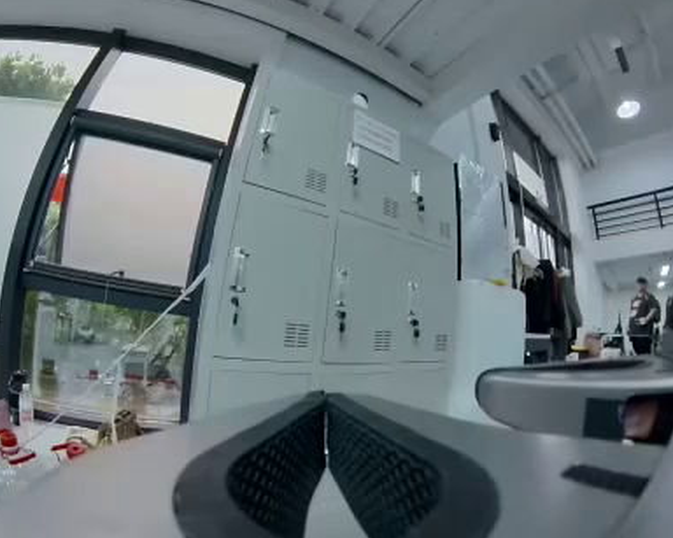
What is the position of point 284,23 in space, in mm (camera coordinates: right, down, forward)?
(-302, -1506, 1235)

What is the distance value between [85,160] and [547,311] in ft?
11.522

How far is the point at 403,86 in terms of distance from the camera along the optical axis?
5.494 feet

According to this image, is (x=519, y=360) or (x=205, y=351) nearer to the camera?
(x=205, y=351)

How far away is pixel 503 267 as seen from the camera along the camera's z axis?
1.328 meters

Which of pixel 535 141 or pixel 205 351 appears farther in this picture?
pixel 535 141

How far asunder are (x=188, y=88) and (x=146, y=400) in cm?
178.9

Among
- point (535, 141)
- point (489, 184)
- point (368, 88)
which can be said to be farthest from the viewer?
point (535, 141)

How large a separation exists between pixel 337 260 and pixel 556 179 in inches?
249.51

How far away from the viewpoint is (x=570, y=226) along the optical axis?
175.71 inches

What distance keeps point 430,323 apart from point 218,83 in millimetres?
1846

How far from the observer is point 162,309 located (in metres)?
1.098

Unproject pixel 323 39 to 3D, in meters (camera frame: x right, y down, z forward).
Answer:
(-0.070, -1.471, 1.357)

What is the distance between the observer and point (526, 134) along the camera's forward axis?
4.025 m

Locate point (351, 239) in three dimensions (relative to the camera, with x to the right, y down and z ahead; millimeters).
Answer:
(46, -92, 807)

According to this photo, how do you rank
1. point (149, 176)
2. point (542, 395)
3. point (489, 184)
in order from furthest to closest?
point (489, 184), point (149, 176), point (542, 395)

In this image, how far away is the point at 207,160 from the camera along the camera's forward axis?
1316mm

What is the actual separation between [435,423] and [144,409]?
4.923 ft

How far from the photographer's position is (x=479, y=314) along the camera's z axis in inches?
41.54

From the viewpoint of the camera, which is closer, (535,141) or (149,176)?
(149,176)

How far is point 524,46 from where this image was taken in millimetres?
1086

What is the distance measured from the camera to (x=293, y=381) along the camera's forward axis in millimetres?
671

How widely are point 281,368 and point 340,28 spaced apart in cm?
201.0
